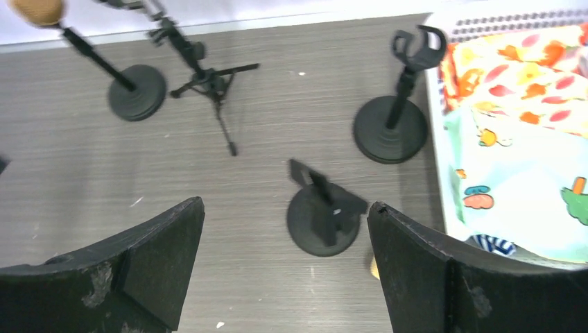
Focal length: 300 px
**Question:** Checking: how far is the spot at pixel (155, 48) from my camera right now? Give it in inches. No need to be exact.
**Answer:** 23 inches.

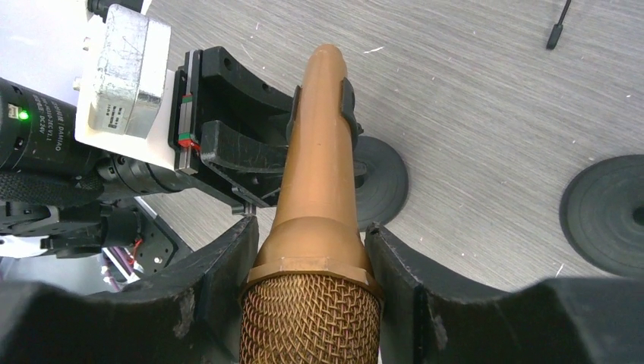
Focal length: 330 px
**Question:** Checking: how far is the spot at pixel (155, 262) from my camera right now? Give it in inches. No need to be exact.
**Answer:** 20 inches.

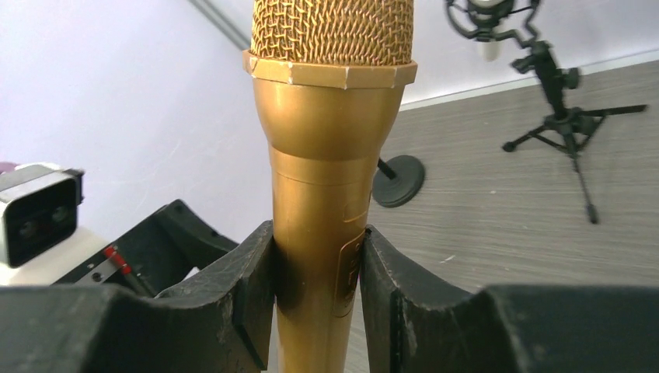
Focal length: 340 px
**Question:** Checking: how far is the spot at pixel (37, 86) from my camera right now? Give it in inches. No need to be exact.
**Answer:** 23 inches.

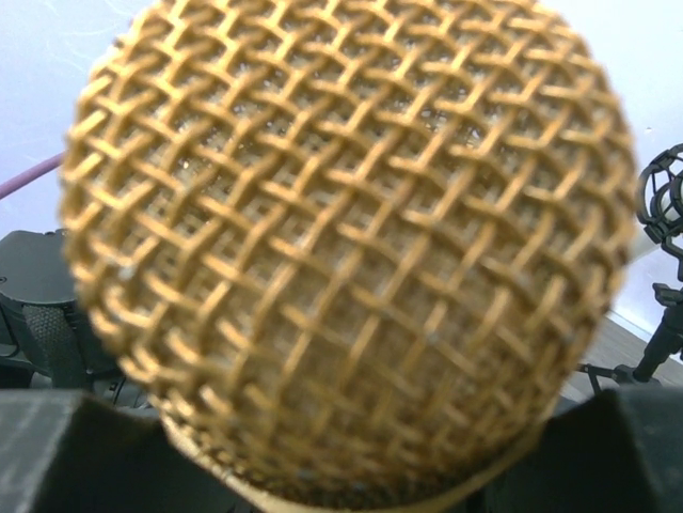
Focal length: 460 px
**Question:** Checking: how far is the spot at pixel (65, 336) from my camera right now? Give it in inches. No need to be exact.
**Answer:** 8 inches.

